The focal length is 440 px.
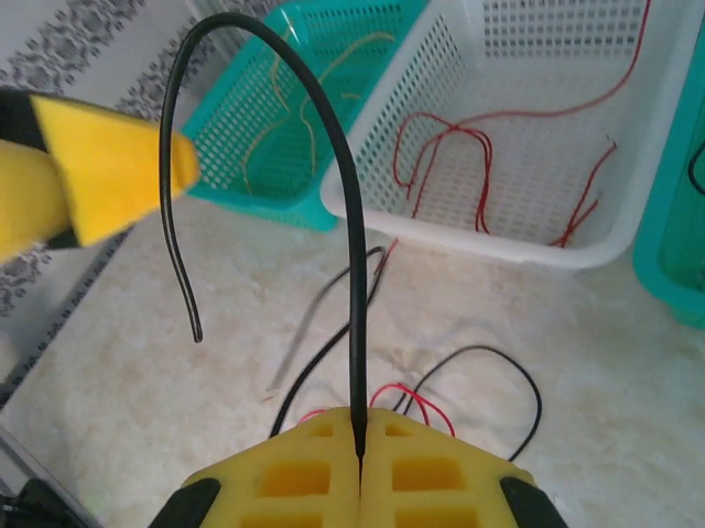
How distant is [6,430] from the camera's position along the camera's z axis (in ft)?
1.868

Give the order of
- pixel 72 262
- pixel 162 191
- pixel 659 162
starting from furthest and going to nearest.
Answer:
pixel 72 262, pixel 659 162, pixel 162 191

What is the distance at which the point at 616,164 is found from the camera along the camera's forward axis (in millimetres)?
406

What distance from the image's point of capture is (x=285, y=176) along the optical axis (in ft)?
1.971

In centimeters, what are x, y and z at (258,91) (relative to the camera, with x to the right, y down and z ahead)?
(-13.9, -26.1, 63.7)

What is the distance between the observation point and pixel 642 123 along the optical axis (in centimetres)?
35.4

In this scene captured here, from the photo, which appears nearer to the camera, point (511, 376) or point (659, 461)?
point (659, 461)

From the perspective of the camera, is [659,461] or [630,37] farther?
[630,37]

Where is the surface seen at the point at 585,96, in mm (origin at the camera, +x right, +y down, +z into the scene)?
(257, -191, 474)

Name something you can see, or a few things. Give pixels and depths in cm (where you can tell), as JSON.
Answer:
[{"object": "desk", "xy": [110, 385], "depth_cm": 53.8}, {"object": "black cable", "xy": [350, 220]}]

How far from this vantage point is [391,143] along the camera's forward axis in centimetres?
47.1

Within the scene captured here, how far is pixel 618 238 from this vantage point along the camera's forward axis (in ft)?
0.944

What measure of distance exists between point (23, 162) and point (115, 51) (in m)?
0.737

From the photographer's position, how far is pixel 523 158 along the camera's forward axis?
465 mm

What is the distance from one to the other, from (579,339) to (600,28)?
1.125 ft

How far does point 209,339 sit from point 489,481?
0.494 meters

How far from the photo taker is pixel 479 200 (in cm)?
46.0

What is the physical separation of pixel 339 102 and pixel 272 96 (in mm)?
107
